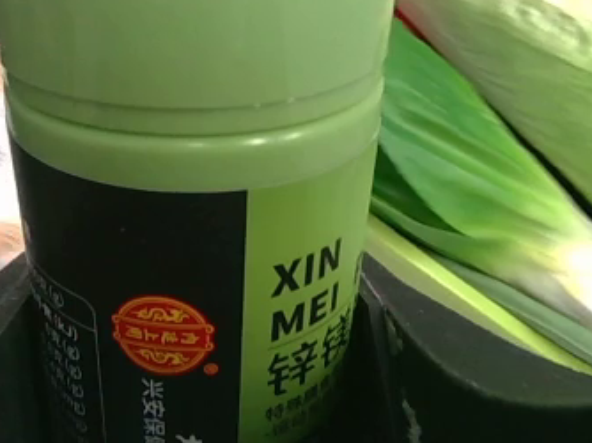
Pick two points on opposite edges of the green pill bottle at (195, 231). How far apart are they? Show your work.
Physical span ≈ 4.4 cm
Edges: (25, 231), (364, 231)
Span in the image = 364 − 25 = 339 px
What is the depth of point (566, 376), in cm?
7.2
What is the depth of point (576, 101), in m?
0.305
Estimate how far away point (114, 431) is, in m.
0.095
